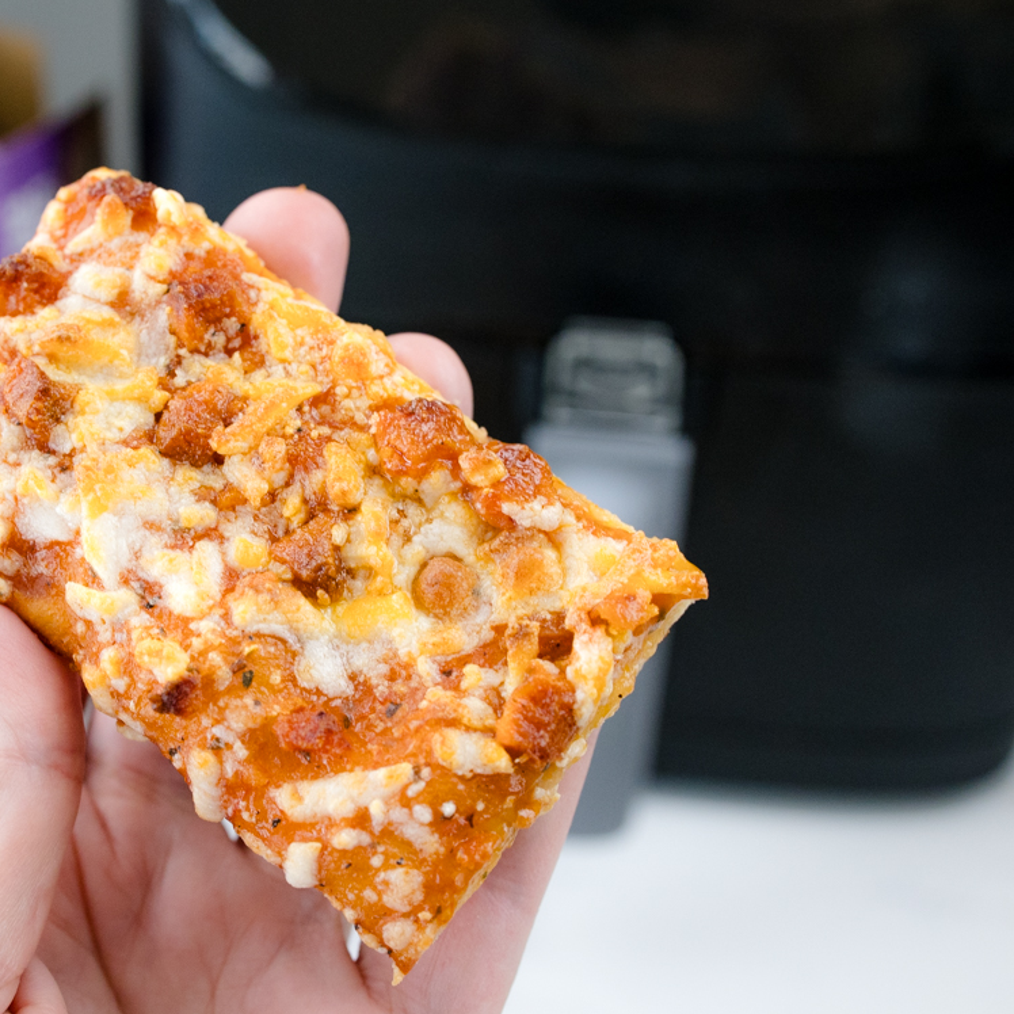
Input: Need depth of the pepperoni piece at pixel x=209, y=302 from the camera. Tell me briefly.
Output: 26.4 cm or so.
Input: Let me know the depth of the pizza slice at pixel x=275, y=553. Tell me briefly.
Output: Approximately 25.0 cm.
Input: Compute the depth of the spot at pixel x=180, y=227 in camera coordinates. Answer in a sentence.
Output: Its depth is about 26.8 cm.
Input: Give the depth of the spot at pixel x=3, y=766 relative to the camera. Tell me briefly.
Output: Roughly 25.6 cm from the viewpoint.
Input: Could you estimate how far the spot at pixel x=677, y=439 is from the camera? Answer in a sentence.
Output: The spot at pixel x=677, y=439 sits about 37.4 cm away.
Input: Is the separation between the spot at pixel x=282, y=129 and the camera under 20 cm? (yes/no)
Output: No.
